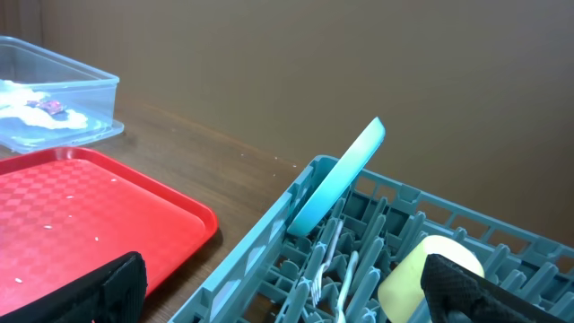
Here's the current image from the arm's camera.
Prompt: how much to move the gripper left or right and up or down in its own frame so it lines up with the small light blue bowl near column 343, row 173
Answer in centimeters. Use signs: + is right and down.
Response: 5.9, 6.3

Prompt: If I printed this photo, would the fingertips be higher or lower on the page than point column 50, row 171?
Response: lower

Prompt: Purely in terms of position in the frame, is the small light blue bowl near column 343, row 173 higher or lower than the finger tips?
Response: higher

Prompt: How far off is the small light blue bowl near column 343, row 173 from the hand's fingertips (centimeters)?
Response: 21.1

